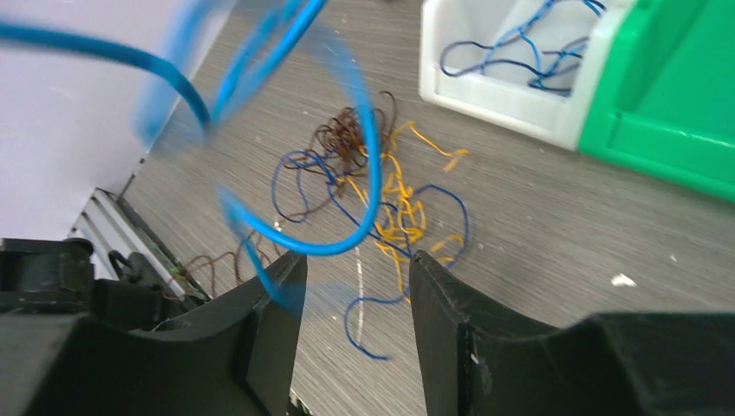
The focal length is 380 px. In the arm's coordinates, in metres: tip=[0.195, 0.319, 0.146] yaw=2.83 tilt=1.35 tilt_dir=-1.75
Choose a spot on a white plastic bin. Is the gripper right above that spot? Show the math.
White plastic bin: at (493, 97)
Where the gripper would land: (459, 309)
Gap right in the picture ~ 0.052 m
Gap up in the picture ~ 0.126 m
Picture right, in the arm's axes = (cos(yaw), sin(yaw)) = (cos(2.83), sin(2.83)) = (-0.952, 0.307)
Picture up, in the arm's axes = (-sin(yaw), cos(yaw)) = (-0.307, -0.952)
Move = gap right * picture right + gap up * picture up = 0.052 * (-0.952, 0.307) + 0.126 * (-0.307, -0.952) = (-0.088, -0.104) m
Goal = tip + move = (0.195, 0.319) + (-0.088, -0.104) = (0.107, 0.215) m
Distance to move = sqrt((-0.088)**2 + (-0.104)**2) = 0.136 m
Lined up (within 0.02 m)? 0.136 >= 0.02, so no
